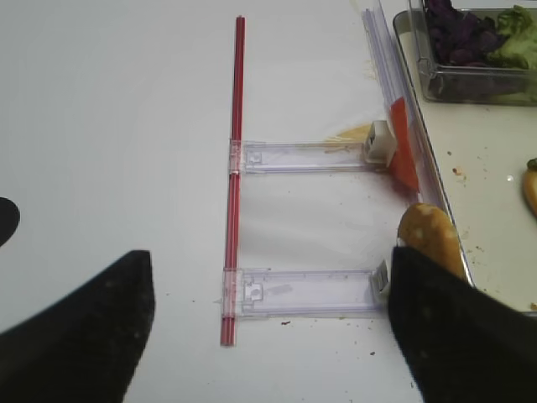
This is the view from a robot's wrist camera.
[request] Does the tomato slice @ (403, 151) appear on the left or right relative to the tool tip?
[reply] right
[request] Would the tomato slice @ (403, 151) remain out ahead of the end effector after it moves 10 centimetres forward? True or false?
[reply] True
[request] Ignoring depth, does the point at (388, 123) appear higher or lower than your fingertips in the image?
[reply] Higher
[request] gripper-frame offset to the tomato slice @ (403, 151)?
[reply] Right 11.7 centimetres, down 3.6 centimetres and forward 23.9 centimetres
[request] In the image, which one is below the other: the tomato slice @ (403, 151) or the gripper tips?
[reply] The gripper tips
